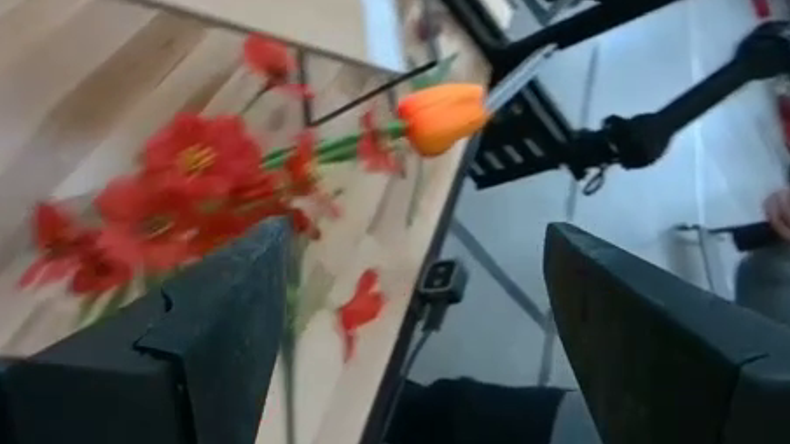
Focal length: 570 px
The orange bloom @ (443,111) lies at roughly 267 mm from the camera.
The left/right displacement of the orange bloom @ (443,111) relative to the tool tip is 22 mm right.
